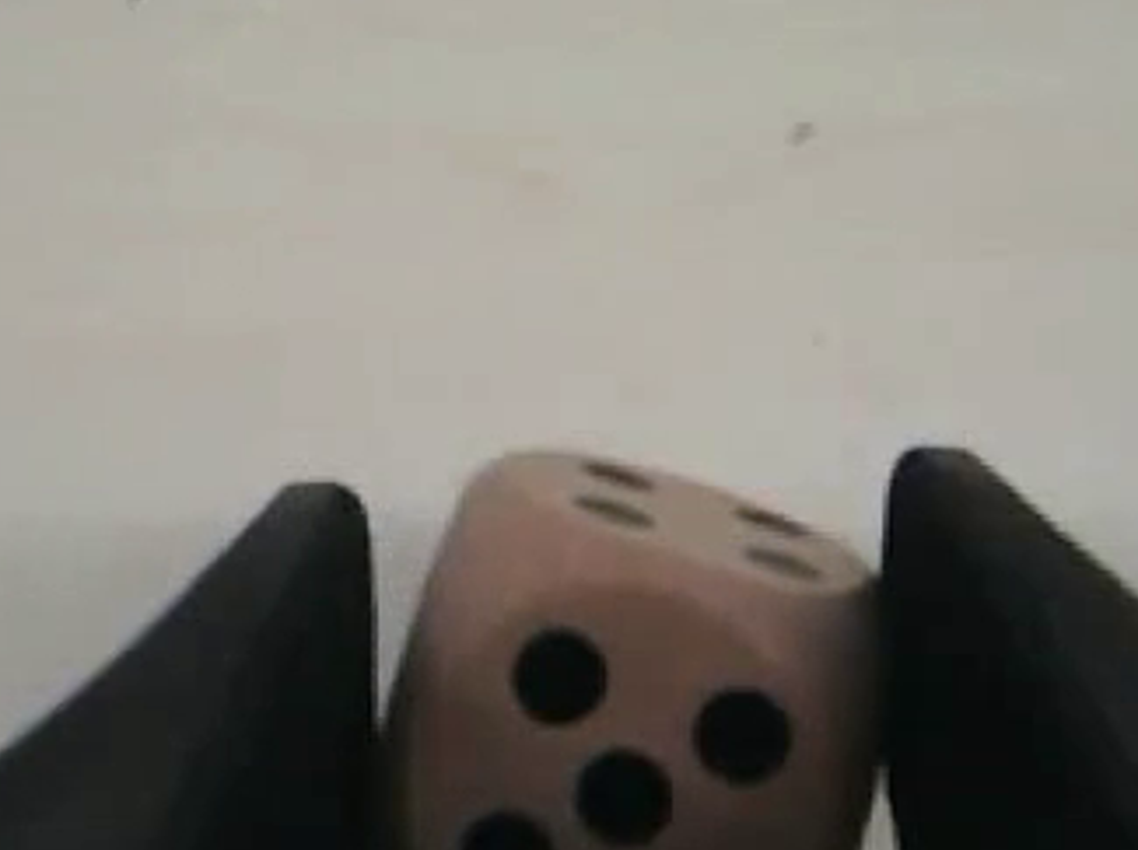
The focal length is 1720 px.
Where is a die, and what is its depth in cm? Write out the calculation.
Location: (635, 701)
Opposite edges: (399, 669), (867, 815)
Apparent size = sqrt((867 - 399)^2 + (815 - 669)^2) = 490 px
Physical size ≈ 3.0 cm
Distance = focal length * physical size / apparent size = 1720 * 3.0 / 490 = 10.5 cm
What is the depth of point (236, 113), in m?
0.241
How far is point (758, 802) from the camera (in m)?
0.102
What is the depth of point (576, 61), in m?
0.242
